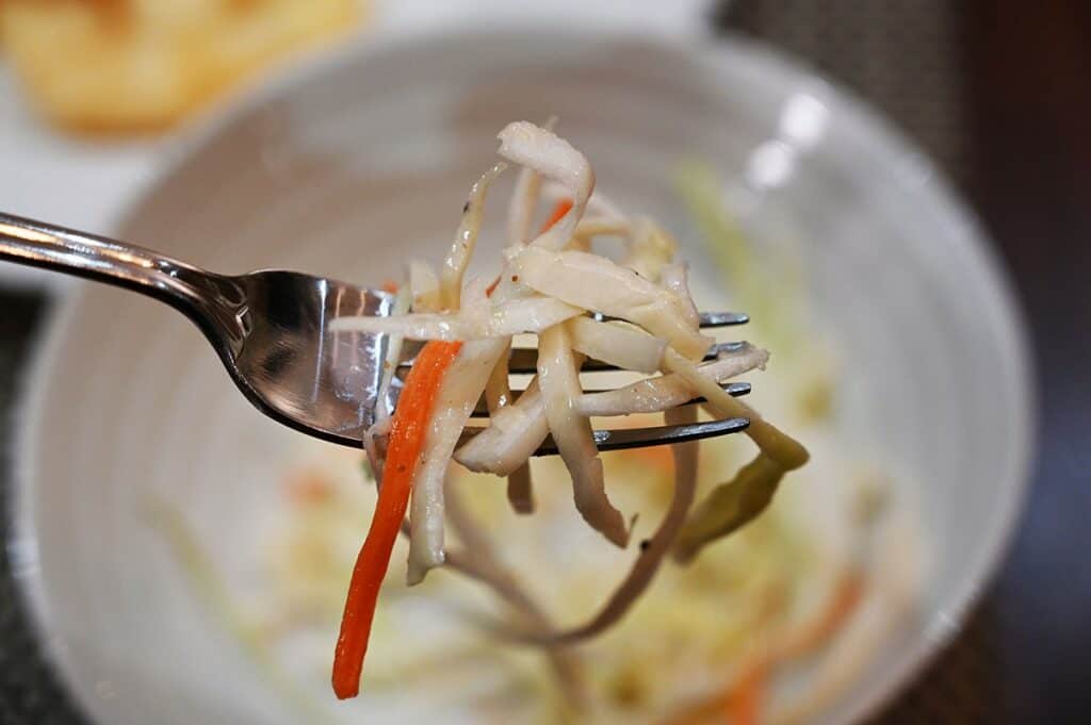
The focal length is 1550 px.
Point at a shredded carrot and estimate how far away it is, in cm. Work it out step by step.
Pixel: (389, 511)
Opposite edges: (339, 697), (438, 342)
Size in the image = √((438 − 339)² + (697 − 342)²) = 369 px
True size ≈ 4.7 cm
Distance = focal length × true size ÷ size in the image = 1550 × 4.7 ÷ 369 = 19.7 cm
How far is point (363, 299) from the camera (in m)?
0.22
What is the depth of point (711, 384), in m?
0.20
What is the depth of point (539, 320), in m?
0.19
